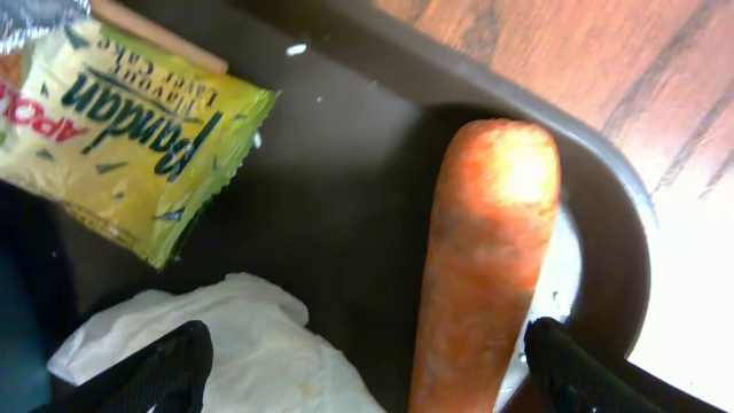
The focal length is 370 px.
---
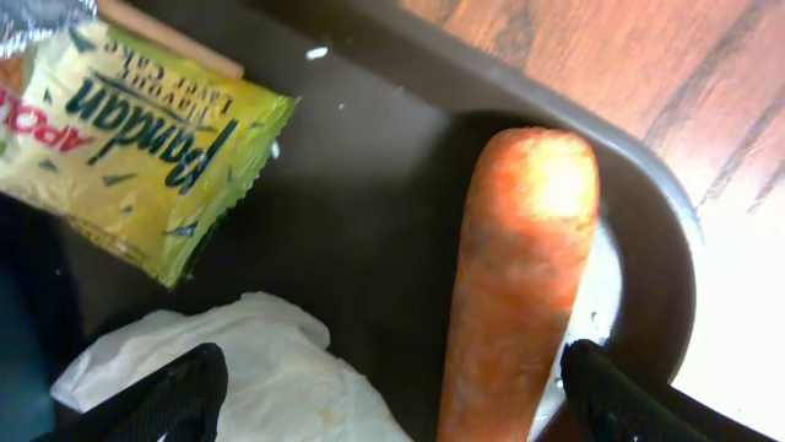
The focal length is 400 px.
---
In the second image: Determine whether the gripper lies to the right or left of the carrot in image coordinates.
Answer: left
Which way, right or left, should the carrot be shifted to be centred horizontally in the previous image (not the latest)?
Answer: left
